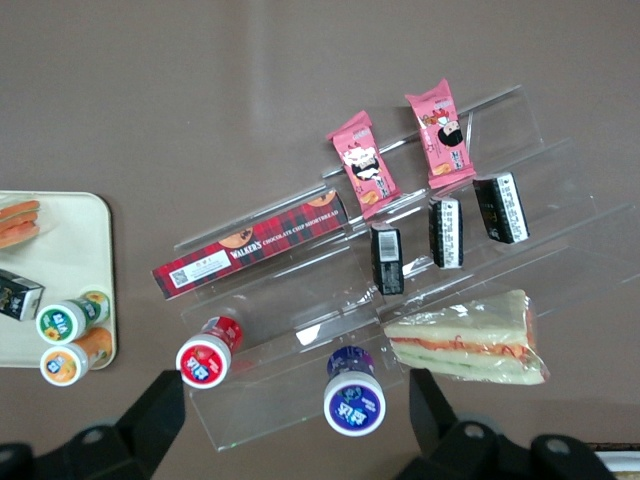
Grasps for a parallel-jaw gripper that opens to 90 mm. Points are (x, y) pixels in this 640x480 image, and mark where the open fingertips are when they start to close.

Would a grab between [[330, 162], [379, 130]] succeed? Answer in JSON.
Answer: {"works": true}

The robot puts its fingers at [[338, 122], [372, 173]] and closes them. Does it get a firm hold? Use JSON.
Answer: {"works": false, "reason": "finger_hits_object"}

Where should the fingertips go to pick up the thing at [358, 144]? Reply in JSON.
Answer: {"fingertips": [[328, 162], [382, 134]]}

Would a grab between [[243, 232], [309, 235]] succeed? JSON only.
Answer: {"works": false, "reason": "too_narrow"}

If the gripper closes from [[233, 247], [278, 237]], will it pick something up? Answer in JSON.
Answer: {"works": false, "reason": "too_narrow"}

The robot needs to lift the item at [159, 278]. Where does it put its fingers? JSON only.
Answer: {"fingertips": [[243, 220], [264, 266]]}

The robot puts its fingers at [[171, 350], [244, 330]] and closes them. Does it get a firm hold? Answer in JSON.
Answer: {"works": true}

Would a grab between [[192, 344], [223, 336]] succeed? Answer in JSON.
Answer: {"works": false, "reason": "too_narrow"}

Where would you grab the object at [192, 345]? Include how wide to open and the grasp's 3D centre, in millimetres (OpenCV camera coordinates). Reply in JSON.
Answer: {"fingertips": [[184, 331], [239, 371]], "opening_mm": 77, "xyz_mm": [-125, 124, 430]}

